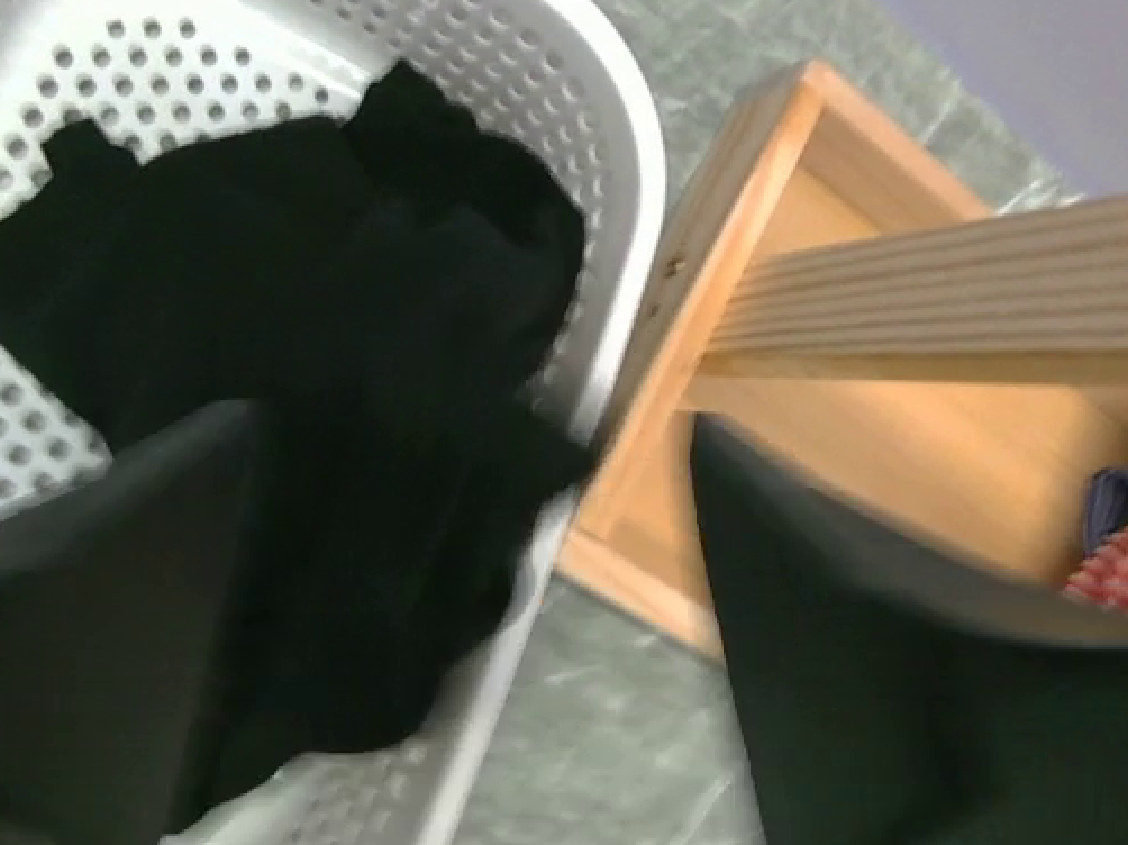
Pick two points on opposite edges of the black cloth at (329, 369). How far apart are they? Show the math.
Real size ≈ 18.3 cm
Edges: (218, 140), (467, 651)
Apparent size = √((467 − 218)² + (651 − 140)²) = 568 px
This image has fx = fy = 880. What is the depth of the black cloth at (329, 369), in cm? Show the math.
Depth = focal length × real size ÷ apparent size = 880 × 18.3 ÷ 568 = 28.4 cm
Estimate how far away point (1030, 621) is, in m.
0.062
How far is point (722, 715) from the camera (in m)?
0.394
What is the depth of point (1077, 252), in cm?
21.3
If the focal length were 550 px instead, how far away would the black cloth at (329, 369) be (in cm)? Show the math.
Depth = focal length × real size ÷ apparent size = 550 × 18.3 ÷ 568 = 17.7 cm
